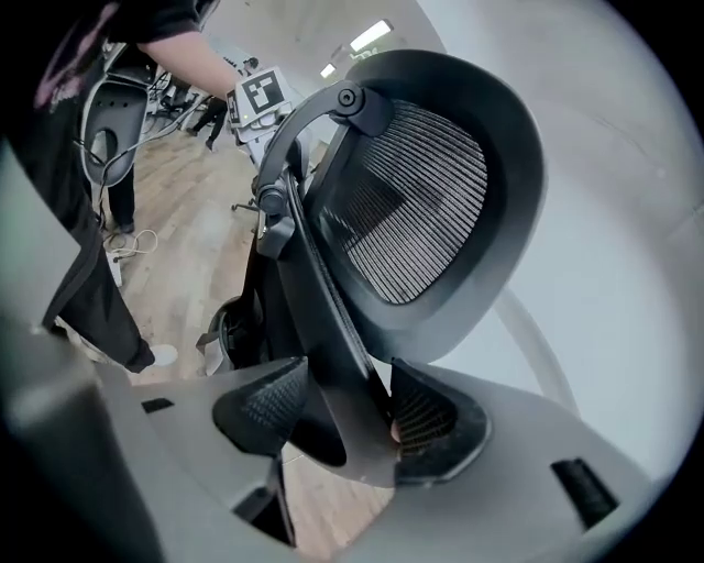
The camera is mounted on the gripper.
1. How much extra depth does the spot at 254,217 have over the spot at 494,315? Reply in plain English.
In this image, the spot at 254,217 is behind the spot at 494,315 by roughly 29 inches.
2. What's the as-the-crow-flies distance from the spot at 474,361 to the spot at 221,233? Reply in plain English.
The segment joining the spot at 474,361 and the spot at 221,233 has a length of 96 inches.
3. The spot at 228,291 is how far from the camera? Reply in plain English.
In this image, the depth of the spot at 228,291 is roughly 43 inches.
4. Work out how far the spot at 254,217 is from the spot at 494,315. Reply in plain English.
Going straight from the spot at 254,217 to the spot at 494,315 covers 103 inches.
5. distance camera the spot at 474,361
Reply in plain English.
As far as I can tell, the spot at 474,361 is 41 inches from the camera.
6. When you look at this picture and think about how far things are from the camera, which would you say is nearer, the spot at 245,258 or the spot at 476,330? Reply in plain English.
Between the spot at 245,258 and the spot at 476,330, the lens is nearest to the spot at 476,330.
